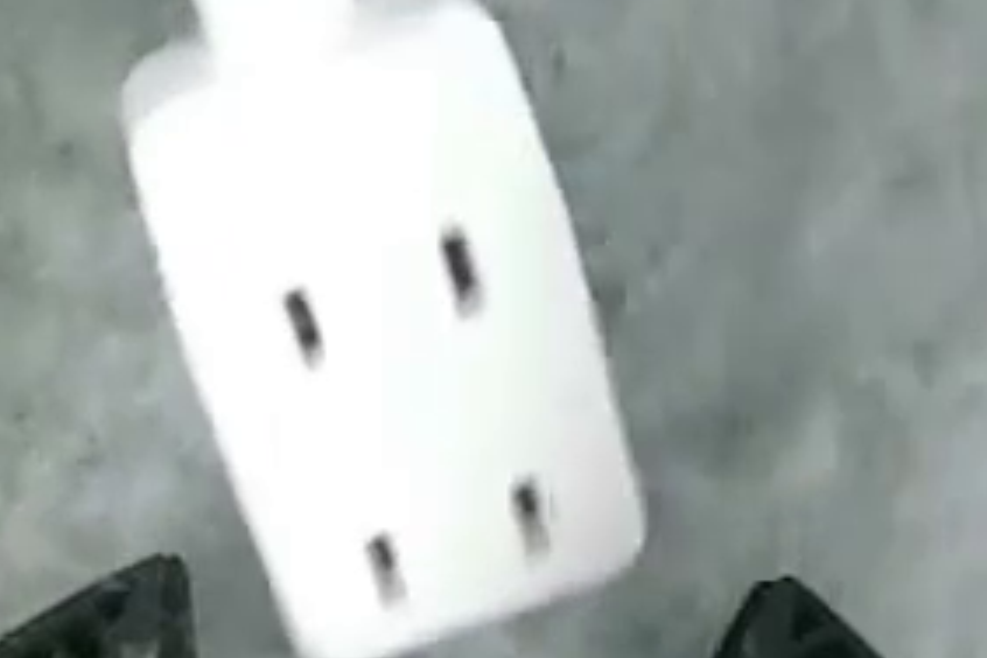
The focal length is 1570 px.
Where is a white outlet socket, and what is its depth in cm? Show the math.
Position in the image: (376, 341)
Opposite edges: (182, 345), (564, 207)
Span in pixels = sqrt((564 - 182)**2 + (345 - 207)**2) = 406 px
Physical span ~ 3.0 cm
Distance = focal length * physical span / span in pixels = 1570 * 3.0 / 406 = 11.6 cm
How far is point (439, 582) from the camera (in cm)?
12.7
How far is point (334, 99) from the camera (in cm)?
11.0
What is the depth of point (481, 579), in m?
0.128
